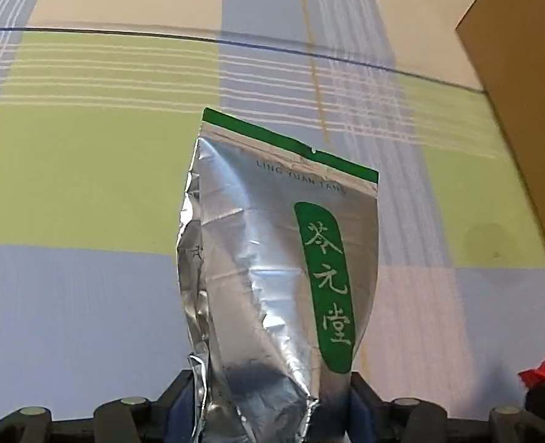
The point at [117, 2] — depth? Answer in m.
0.309
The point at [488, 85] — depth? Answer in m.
0.376
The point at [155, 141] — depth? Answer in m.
0.261
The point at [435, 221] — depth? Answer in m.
0.293
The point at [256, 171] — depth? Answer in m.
0.152
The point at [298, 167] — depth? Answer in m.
0.161
